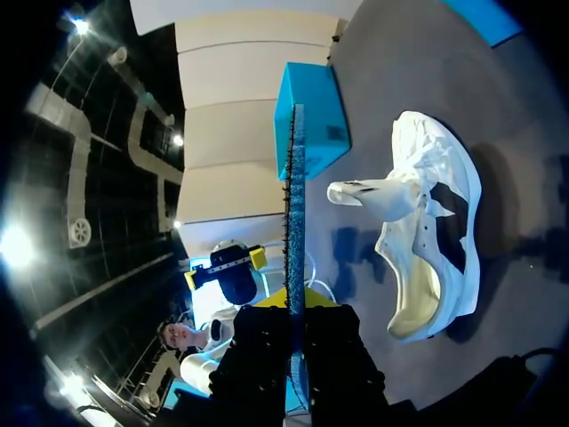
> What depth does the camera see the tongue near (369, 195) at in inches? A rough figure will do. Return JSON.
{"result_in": 5}
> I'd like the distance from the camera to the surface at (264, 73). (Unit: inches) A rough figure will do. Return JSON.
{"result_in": 65}
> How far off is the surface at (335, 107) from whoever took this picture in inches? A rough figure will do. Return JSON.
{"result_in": 17}
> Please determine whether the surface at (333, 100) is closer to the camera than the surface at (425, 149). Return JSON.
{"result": false}
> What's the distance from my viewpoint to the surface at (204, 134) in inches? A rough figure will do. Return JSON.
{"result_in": 76}
